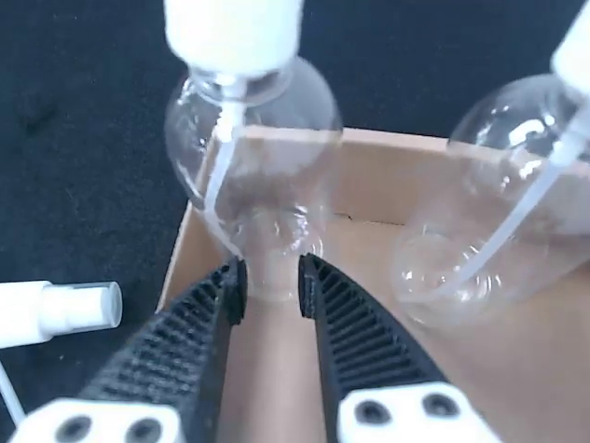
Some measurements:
> From where this photo was taken, how far away is pixel (x=423, y=406)?
About 78 mm.
> I want to know how far pixel (x=414, y=89) is from the camera.
About 209 mm.
> Figure out whether pixel (x=151, y=204) or pixel (x=215, y=321) is nearer the camera.
Pixel (x=215, y=321).
> closer one? pixel (x=78, y=302) / pixel (x=391, y=114)
Pixel (x=78, y=302).
